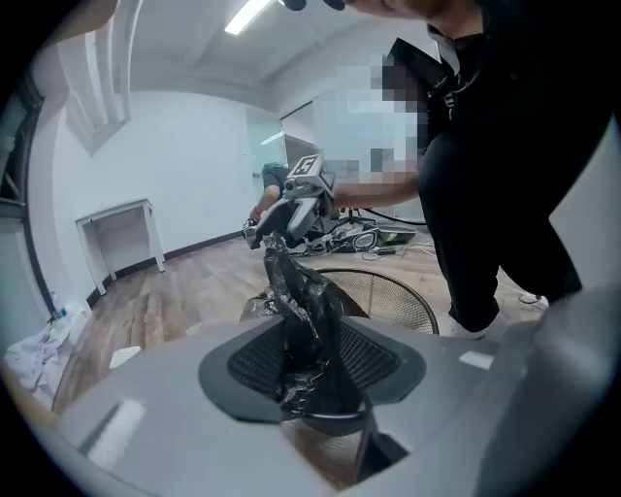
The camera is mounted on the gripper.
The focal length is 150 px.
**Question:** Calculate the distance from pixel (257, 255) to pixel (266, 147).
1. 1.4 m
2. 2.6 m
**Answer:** 2

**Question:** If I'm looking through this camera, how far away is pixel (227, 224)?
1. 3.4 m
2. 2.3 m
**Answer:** 2

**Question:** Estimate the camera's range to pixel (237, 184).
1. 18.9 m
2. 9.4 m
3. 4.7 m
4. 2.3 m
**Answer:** 4

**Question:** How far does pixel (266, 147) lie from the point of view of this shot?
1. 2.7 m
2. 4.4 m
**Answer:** 1

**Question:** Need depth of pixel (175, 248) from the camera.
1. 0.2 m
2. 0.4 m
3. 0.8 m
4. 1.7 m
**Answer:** 4

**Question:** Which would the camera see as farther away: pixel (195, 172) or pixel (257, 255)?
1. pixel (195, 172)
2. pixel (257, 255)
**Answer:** 1

